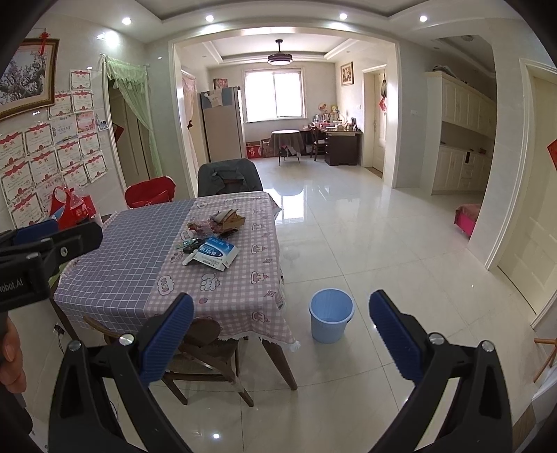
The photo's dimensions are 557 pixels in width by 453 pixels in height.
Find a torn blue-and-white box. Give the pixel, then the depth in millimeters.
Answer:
(214,255), 673 millimeters

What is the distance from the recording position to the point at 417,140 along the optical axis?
2750mm

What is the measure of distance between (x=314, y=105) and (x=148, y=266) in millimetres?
5728

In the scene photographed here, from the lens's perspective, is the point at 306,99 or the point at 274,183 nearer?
the point at 274,183

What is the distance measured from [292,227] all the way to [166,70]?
8.602ft

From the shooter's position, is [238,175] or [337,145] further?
[337,145]

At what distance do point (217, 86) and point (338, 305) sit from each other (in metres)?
4.482

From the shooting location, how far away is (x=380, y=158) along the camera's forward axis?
3882 millimetres

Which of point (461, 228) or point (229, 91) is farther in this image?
point (229, 91)

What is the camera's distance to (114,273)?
662mm

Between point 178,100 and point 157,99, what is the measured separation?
0.309m

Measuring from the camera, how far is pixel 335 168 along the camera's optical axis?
419.0 cm

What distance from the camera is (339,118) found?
190.41 inches

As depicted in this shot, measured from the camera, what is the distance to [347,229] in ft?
7.145

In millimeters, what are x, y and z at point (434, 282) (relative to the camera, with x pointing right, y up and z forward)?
(1280, -405, 1400)

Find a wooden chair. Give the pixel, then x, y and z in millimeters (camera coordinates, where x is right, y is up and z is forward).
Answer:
(202, 352), at (-226, -347, 526)

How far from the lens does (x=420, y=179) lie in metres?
3.141

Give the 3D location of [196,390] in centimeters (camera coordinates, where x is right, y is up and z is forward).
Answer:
(-46.0, -86.0, 87.7)

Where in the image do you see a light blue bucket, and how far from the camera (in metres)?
(331, 315), 1.203 metres

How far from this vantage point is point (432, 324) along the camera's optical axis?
1083 millimetres
